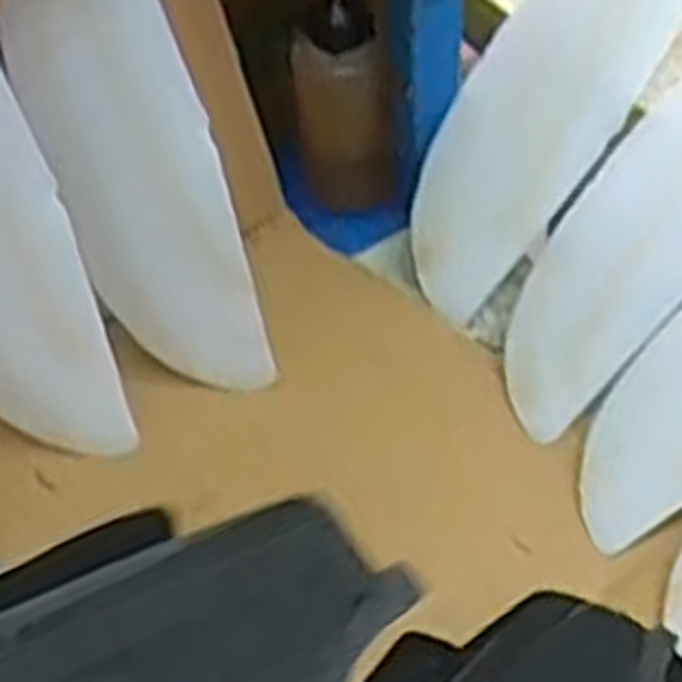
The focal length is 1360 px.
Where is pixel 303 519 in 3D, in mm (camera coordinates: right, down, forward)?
(-8, 38, 285)

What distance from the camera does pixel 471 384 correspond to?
608 mm

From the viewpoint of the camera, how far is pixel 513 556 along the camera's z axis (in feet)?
1.804

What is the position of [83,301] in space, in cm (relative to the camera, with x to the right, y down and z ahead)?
(-10.6, -1.6, 56.8)

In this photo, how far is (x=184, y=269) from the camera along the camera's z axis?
0.593 meters

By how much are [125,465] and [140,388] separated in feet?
0.126

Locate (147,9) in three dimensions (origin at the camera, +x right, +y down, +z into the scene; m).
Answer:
(-0.078, -0.133, 0.564)

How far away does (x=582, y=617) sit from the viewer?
47.8 centimetres

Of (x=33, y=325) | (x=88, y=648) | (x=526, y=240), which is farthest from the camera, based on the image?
(x=526, y=240)

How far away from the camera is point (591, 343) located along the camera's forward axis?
1.944ft

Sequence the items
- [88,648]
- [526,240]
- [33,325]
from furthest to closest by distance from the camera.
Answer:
[526,240], [33,325], [88,648]

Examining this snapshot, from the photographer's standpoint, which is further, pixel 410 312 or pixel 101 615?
pixel 410 312

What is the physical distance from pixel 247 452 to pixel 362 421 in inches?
2.06

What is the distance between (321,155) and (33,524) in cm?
23.5

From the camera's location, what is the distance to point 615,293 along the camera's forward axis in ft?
1.966

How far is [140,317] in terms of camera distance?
60.1 cm

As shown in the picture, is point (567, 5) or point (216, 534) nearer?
point (216, 534)

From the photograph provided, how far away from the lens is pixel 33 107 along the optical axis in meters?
0.575

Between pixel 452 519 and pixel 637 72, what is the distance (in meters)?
0.228

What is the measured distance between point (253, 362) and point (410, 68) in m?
0.154

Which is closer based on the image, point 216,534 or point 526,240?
point 216,534

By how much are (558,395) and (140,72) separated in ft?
0.726

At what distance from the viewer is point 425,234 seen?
65.0 cm
